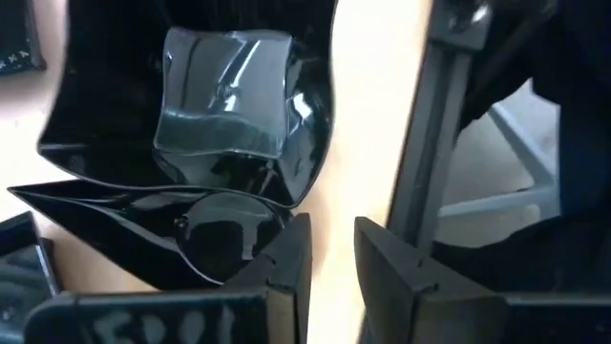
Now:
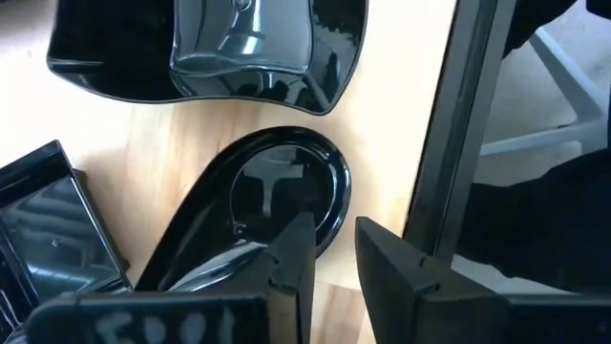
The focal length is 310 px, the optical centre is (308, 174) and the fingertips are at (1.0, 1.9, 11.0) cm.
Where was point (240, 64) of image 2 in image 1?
[220, 147]
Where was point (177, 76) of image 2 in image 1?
[159, 156]
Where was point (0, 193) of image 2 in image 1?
out of view
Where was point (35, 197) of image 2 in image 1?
out of view
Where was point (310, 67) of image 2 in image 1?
[284, 154]
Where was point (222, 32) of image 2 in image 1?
[204, 114]
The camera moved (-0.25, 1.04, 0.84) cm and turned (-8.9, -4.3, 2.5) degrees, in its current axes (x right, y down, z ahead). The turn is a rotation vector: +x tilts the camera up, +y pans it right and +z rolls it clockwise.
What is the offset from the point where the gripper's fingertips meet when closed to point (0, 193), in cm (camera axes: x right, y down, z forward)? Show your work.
In image 1: out of view, so can't triangulate
Depth ≈ 11.8 cm
Right of the camera = (x - centre x) * depth / focal length = (0 - 308) * 11.8 / 310 = -11.7 cm
Down from the camera = (y - centre y) * depth / focal length = (193 - 174) * 11.8 / 310 = 0.7 cm
From the fingertips = (right, down, depth) - fingertips = (-11.7, 0.7, 11.8) - (1.0, 1.9, 11.0) = (-12.7, -1.2, 0.8) cm
Would the fingertips close on that exact spot? no
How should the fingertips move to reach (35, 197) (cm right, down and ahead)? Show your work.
In image 1: out of view, so can't triangulate
Depth ≈ 12.2 cm
Right of the camera ≈ -10.9 cm
Down from the camera ≈ 0.9 cm
From the fingertips = (right, down, depth) - fingertips = (-10.9, 0.9, 12.2) - (1.0, 1.9, 11.0) = (-11.9, -1.0, 1.2) cm
Would the fingertips close on that exact spot? no
